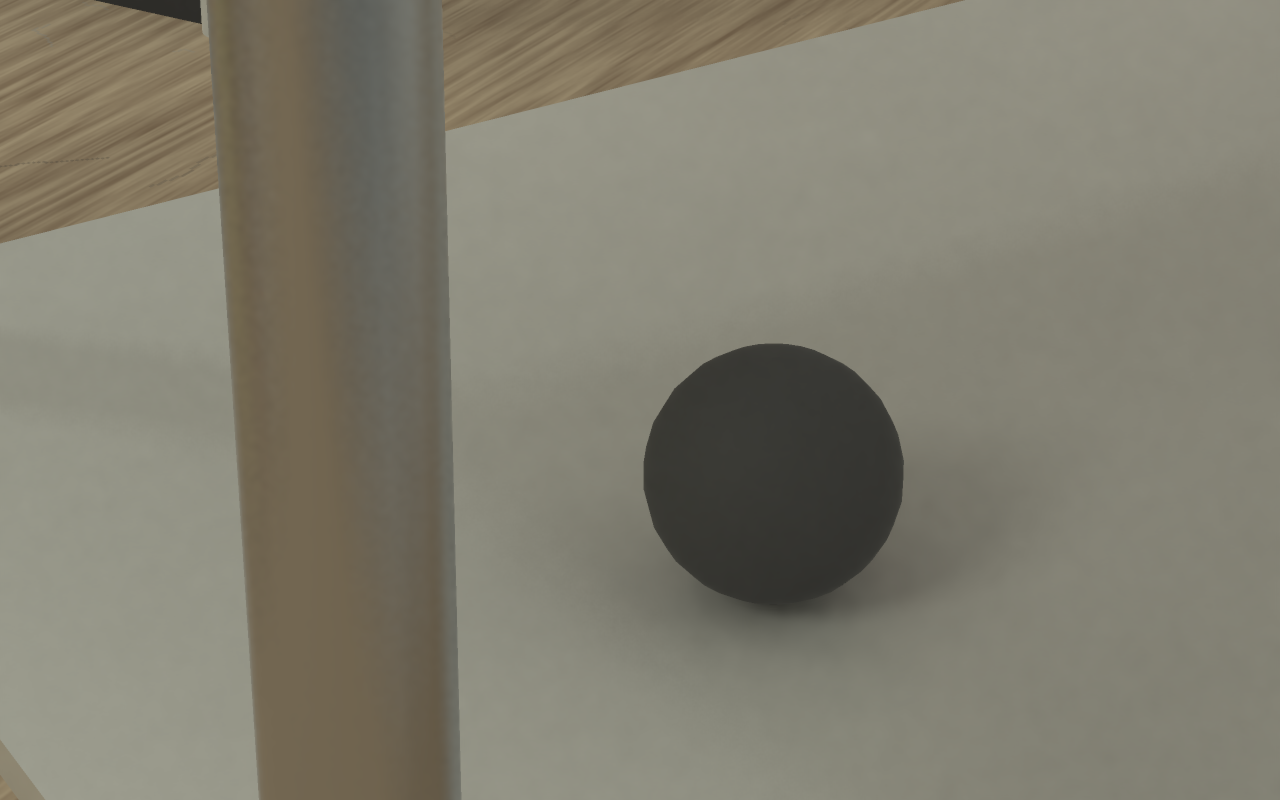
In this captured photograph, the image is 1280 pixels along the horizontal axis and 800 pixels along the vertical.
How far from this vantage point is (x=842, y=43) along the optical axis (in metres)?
0.663

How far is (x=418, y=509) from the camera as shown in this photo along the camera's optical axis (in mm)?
300

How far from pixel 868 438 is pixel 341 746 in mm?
163

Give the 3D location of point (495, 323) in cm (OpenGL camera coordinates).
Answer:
(-2.6, 1.4, -55.3)

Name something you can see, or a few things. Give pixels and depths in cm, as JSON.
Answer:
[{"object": "ball", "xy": [773, 474], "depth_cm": 45.1}]

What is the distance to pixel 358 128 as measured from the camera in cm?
27.7

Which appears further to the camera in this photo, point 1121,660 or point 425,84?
point 1121,660

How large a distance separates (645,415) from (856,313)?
0.175 feet

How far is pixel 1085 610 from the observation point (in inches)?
18.73

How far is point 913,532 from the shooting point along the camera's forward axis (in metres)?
0.495

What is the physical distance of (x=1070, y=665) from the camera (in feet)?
1.519

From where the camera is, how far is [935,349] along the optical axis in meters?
0.547

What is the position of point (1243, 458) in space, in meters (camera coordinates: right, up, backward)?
(0.101, -0.010, -0.515)

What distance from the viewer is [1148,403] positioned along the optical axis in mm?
531

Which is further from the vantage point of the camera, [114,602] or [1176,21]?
[1176,21]

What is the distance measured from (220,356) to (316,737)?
239mm

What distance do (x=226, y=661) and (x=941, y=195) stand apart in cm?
19.9

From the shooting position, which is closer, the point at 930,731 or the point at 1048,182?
the point at 930,731
